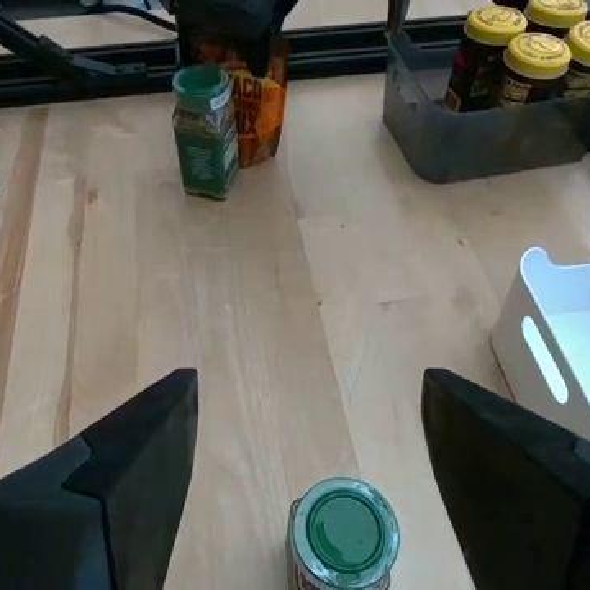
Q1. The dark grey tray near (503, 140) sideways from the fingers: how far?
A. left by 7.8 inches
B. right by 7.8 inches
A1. B

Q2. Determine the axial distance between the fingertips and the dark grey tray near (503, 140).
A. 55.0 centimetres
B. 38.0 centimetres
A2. B

